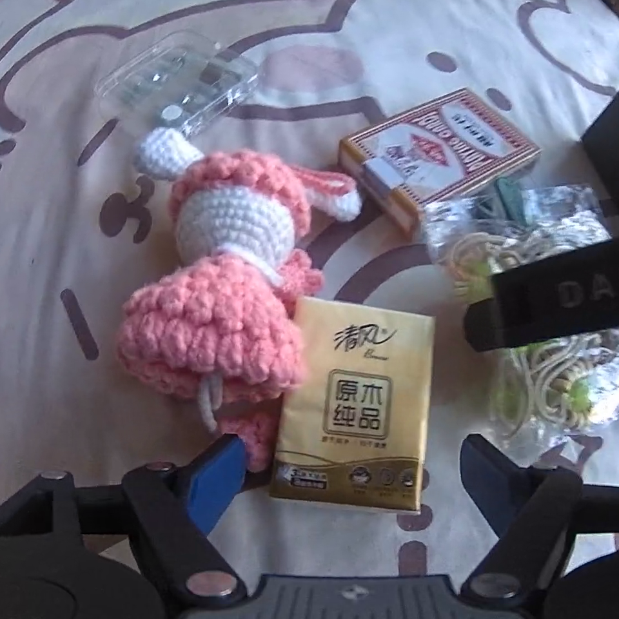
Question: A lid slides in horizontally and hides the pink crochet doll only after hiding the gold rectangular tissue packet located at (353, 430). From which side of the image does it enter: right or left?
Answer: right

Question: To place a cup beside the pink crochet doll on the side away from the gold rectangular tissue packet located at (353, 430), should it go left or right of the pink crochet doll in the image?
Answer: left

